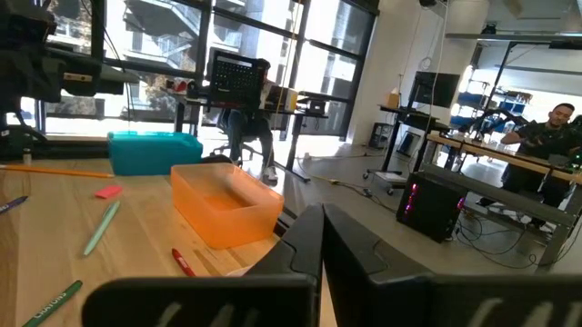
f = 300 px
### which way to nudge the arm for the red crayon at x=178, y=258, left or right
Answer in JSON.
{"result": "left"}

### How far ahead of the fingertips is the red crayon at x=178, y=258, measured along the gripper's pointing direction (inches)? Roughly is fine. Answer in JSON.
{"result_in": 9}

